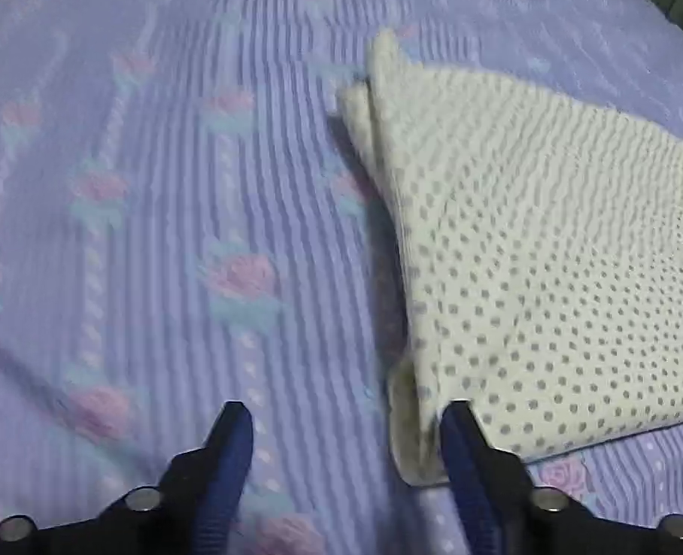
Query: Which is closer to the camera if you compare the spot at pixel 208,147 and the spot at pixel 72,314?
Result: spot at pixel 72,314
Query: Which of the two, the spot at pixel 68,253 or the spot at pixel 77,392, is further from the camera?
Result: spot at pixel 68,253
Query: I'd like the distance from the camera to the spot at pixel 316,347. [meters] Digits only.
Result: 0.146
